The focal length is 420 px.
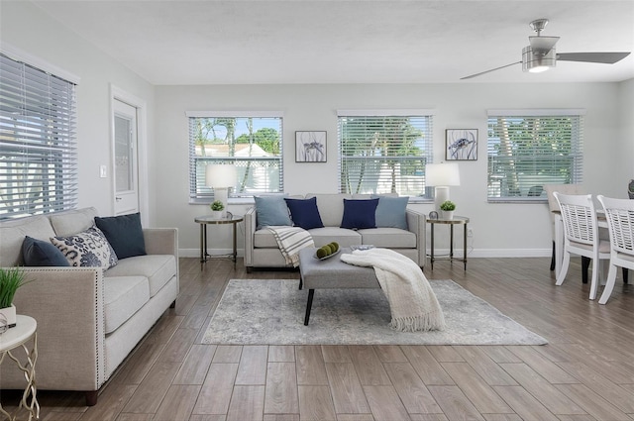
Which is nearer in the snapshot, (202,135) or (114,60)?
(114,60)

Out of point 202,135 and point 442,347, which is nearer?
point 442,347

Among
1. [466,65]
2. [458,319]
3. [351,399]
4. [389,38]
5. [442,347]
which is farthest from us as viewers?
[466,65]

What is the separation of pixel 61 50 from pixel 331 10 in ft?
7.41

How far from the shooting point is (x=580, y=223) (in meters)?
4.11

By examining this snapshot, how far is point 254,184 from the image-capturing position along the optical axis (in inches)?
236

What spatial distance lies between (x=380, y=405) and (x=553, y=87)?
5.53m

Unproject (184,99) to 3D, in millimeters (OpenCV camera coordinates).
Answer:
(-1832, -1537, 5859)

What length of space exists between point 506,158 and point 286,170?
3.11 meters

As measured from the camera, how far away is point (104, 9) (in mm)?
3229

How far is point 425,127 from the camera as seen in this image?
595cm

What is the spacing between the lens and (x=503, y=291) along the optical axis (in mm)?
4156

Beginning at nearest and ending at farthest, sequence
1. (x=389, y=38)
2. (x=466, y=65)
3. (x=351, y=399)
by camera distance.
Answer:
(x=351, y=399) < (x=389, y=38) < (x=466, y=65)

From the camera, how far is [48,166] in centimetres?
337

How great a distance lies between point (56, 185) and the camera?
138 inches

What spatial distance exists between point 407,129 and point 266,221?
7.90 feet

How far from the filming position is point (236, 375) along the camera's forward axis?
2.37m

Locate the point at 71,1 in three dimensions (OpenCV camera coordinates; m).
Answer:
(-1.80, -1.53, 3.11)

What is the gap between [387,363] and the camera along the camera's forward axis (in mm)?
2537

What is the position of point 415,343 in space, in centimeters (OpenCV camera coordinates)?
(66, 89, 283)

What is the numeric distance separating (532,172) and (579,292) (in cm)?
240

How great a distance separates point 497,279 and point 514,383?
8.39 ft

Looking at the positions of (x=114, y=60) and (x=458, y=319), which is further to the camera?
(x=114, y=60)
